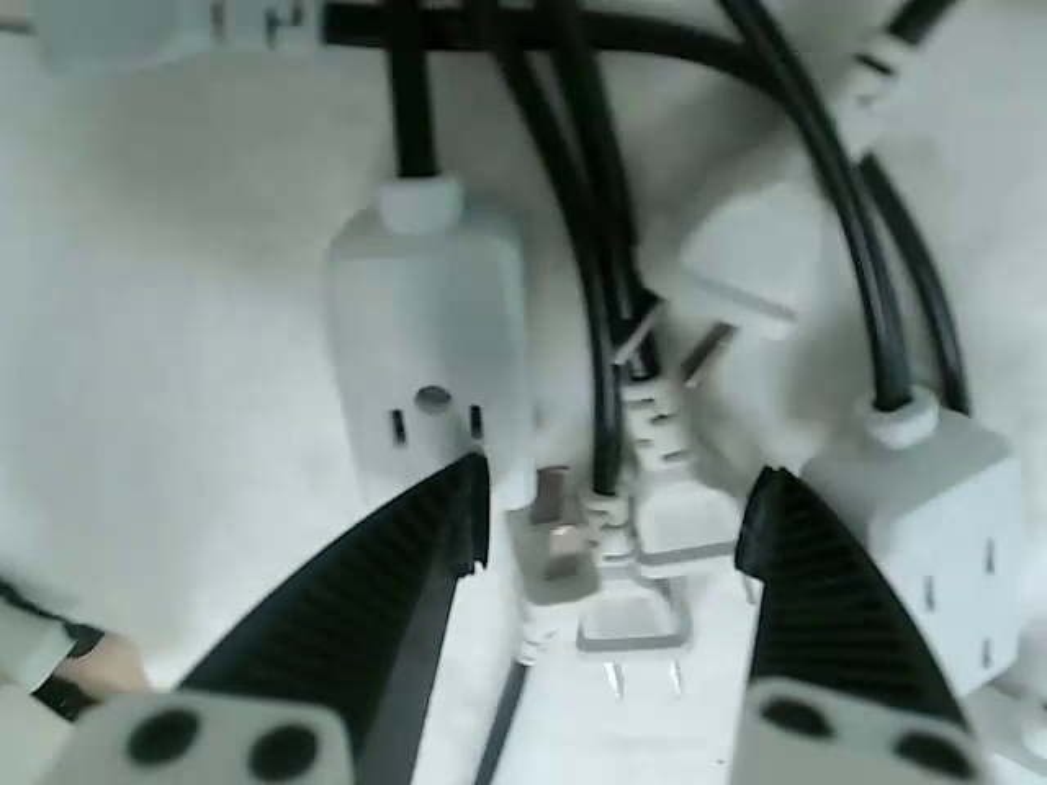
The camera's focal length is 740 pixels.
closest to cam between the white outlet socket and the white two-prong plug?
The white outlet socket is closest.
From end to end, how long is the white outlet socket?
Approximately 1.8 inches.
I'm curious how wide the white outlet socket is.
Looks like 1.2 inches.
